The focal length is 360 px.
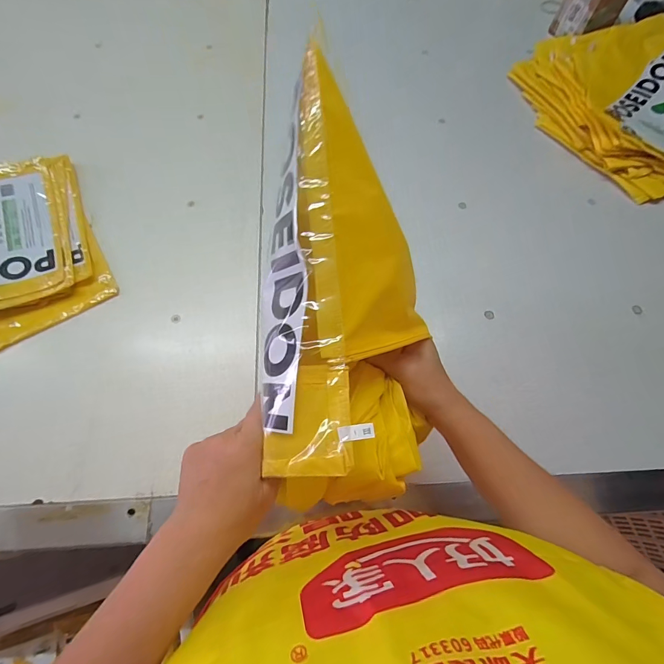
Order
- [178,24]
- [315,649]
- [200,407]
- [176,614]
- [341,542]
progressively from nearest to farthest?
[315,649], [176,614], [341,542], [200,407], [178,24]

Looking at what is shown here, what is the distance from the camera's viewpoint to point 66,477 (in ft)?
1.52

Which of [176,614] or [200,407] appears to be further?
[200,407]

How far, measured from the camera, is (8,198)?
59.7 centimetres

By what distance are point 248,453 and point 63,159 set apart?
68.2 cm

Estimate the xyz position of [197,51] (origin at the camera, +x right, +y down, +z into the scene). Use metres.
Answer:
(-0.294, -0.615, 0.791)

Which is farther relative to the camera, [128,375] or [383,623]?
[128,375]

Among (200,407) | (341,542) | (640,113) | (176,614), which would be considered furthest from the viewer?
(640,113)

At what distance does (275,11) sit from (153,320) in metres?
0.81

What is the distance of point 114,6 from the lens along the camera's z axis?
33.79 inches

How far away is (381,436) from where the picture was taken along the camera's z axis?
0.31 meters

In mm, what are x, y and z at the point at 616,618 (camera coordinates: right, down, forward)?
(154, 155, 196)

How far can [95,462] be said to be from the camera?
1.542 ft

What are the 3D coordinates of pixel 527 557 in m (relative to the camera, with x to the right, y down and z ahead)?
(0.134, 0.155, 0.248)

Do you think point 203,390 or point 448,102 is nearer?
point 203,390

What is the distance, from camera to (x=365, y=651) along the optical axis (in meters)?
0.18

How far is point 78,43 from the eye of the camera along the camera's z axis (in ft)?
2.69

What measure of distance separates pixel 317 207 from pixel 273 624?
27.5cm

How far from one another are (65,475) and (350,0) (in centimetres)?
114.0

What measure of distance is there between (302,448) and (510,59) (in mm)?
974

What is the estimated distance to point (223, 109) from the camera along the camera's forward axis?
0.72 meters

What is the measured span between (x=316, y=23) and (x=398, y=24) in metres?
0.19

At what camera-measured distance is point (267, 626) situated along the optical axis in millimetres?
217
